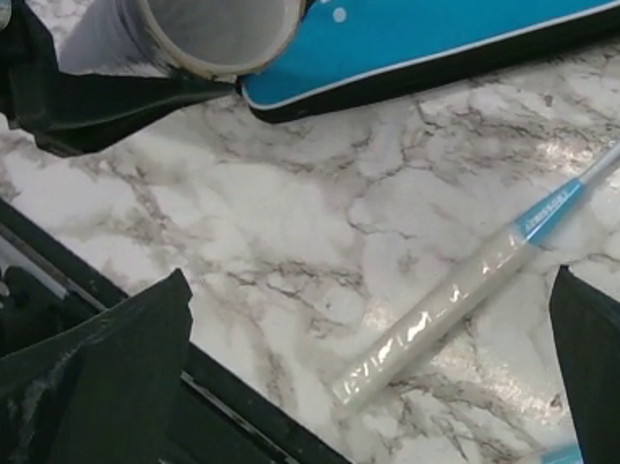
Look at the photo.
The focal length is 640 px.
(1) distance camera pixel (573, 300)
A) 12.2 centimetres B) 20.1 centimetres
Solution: A
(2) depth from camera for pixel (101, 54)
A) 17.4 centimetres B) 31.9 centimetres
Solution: B
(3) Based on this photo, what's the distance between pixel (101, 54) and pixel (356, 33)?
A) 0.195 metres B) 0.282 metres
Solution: A
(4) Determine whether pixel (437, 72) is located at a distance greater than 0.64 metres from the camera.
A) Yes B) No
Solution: B
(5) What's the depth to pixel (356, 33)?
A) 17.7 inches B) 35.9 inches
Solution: A
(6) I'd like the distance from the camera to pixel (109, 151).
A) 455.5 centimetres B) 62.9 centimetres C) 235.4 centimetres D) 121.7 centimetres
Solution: B
